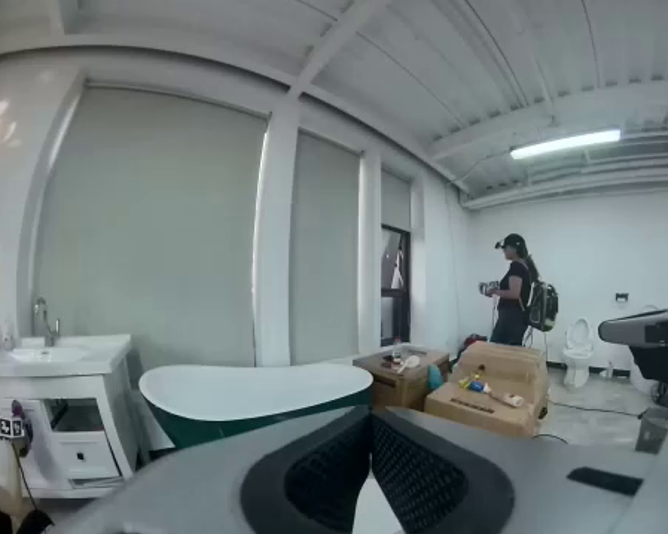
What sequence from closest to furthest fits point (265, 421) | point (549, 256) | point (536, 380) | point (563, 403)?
point (265, 421), point (536, 380), point (563, 403), point (549, 256)

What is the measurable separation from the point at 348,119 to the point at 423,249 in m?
1.704

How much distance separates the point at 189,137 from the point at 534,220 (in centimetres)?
442.3

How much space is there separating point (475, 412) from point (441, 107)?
271.2cm

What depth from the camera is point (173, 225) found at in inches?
55.67

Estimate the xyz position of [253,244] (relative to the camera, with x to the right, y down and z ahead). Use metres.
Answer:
(-0.609, -0.175, 1.703)

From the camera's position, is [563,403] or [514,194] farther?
[514,194]

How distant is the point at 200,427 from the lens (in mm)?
649

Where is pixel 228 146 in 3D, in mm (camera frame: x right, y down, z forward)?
(-843, -956, 1659)

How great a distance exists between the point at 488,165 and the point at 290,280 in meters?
3.179

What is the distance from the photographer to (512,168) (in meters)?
2.659

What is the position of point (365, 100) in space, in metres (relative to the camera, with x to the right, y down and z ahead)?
(0.256, -1.669, 2.002)

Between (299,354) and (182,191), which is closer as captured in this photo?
(182,191)

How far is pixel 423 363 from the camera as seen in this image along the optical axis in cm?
145.2

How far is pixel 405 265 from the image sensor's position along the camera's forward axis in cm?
286.4

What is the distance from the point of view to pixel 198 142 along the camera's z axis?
153.7cm

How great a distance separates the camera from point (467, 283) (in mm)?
3289

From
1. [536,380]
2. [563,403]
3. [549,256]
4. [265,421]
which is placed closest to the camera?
[265,421]

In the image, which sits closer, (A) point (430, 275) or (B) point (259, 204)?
(B) point (259, 204)

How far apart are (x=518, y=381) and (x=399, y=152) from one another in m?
2.612

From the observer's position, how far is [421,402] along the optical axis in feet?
4.270

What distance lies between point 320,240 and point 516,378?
74.35 inches

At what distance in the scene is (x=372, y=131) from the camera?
230.3 centimetres
